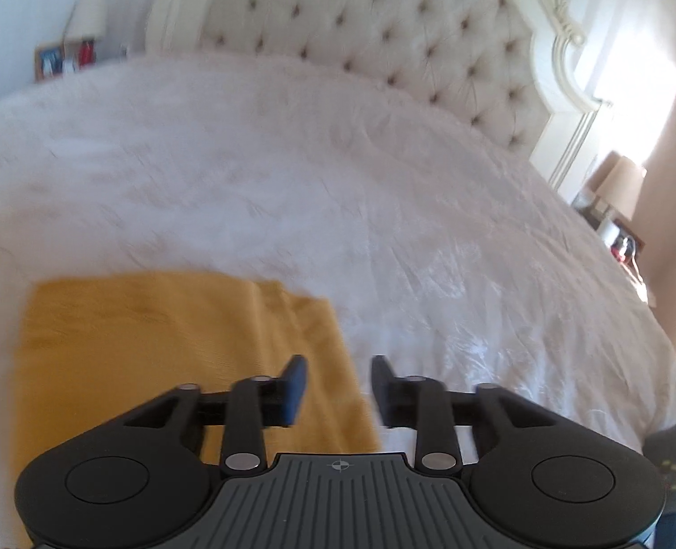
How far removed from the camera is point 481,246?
456mm

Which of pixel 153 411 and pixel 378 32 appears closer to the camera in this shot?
pixel 153 411

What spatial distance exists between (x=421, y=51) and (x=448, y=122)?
0.317m

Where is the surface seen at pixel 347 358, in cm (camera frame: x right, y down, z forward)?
(0.7, 6.2, 23.9)

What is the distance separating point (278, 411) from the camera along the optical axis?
0.323ft

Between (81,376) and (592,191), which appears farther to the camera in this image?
(592,191)

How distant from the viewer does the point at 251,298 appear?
0.810 ft

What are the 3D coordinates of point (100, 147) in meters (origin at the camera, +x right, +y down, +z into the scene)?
(-0.330, -0.181, 0.349)

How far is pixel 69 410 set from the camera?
13.2 centimetres

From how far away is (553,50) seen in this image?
742 millimetres

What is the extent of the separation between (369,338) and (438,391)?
178 mm

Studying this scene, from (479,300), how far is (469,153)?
0.472 metres

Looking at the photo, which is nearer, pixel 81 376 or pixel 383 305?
pixel 81 376

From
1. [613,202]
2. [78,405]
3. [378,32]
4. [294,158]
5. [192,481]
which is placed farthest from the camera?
[613,202]

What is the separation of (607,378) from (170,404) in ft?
1.582

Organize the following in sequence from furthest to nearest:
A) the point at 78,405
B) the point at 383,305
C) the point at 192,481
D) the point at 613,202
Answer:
the point at 613,202, the point at 383,305, the point at 78,405, the point at 192,481

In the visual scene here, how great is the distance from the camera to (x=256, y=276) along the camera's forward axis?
276mm

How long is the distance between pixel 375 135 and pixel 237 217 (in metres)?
0.450

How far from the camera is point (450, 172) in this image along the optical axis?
2.099ft

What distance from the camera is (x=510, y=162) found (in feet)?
2.403

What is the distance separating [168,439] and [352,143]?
2.096 feet

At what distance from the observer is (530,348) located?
320mm

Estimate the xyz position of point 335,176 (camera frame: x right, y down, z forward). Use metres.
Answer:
(-0.004, -0.146, 0.480)
